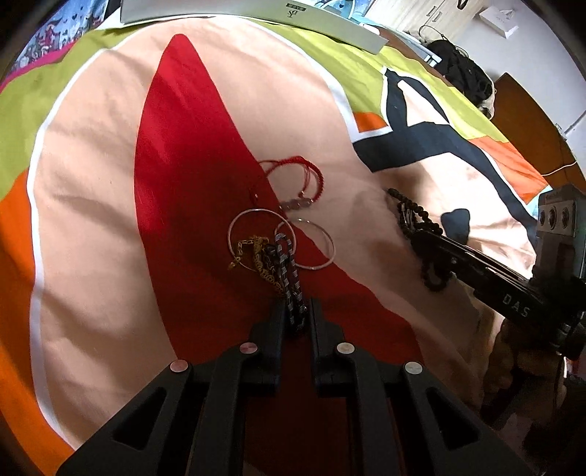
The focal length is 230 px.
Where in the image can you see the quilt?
(92,220)

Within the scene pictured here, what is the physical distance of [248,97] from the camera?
147mm

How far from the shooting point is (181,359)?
0.086 meters

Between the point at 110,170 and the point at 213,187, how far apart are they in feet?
0.231

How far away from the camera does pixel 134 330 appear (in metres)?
0.083

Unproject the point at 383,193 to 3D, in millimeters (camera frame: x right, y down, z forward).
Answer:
(83, -50, 196)

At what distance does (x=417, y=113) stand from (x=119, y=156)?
326mm

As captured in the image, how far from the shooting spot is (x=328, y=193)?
18.0cm

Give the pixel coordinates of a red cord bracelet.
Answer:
[297,176]

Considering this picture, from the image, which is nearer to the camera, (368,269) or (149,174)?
(149,174)

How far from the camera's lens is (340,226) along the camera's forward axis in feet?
0.568

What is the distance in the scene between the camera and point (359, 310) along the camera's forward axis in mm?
128

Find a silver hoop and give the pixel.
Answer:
[261, 238]

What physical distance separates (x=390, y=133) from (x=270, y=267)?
191mm

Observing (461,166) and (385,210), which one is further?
(461,166)

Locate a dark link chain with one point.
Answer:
(289,271)

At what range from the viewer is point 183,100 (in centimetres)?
12.0

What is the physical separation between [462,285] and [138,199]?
0.809 feet

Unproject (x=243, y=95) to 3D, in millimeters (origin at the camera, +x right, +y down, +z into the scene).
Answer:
(-40, -119, 145)

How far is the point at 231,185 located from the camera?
0.465 feet

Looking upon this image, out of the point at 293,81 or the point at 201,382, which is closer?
the point at 201,382
